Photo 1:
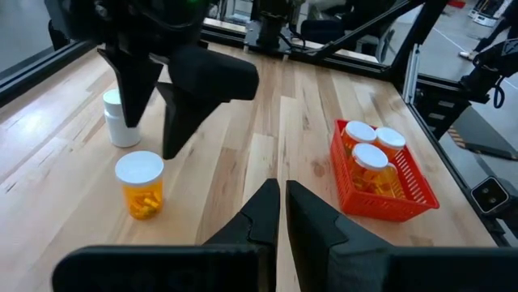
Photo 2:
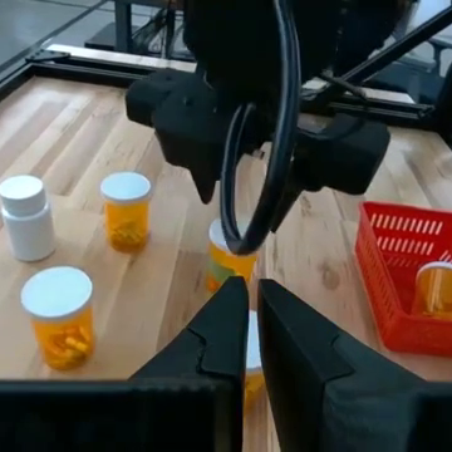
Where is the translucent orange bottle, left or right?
Left.
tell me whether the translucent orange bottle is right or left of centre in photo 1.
Left.
